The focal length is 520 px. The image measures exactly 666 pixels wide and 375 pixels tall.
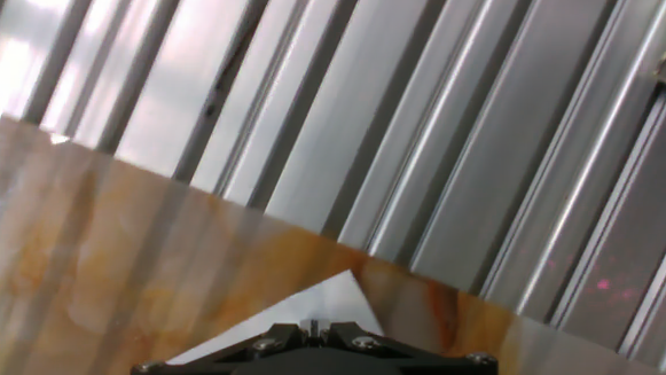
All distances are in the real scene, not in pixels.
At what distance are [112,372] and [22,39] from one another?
17.3cm

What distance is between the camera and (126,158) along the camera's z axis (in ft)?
0.848

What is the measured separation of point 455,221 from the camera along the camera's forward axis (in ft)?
0.857

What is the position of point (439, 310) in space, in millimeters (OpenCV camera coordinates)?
(54, 62, 261)

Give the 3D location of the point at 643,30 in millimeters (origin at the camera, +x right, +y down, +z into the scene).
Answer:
(152, -77, 257)

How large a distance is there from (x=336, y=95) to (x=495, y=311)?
0.134 metres

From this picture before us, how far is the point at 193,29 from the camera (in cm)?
25.8

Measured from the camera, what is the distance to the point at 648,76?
0.258 m

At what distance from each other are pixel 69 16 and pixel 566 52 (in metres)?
0.247

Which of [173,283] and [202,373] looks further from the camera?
[173,283]

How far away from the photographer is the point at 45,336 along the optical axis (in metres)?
0.261

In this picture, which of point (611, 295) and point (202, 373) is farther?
point (611, 295)

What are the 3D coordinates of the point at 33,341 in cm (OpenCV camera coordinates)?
(-15.1, 7.8, 26.1)

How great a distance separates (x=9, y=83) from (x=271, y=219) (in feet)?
0.481

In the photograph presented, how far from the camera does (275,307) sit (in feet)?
0.857

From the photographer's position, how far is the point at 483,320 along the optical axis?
26.2 centimetres

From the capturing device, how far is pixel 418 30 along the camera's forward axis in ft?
0.845

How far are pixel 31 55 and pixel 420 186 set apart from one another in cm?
20.4

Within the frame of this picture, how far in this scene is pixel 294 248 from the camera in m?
0.260

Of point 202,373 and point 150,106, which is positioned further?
point 150,106
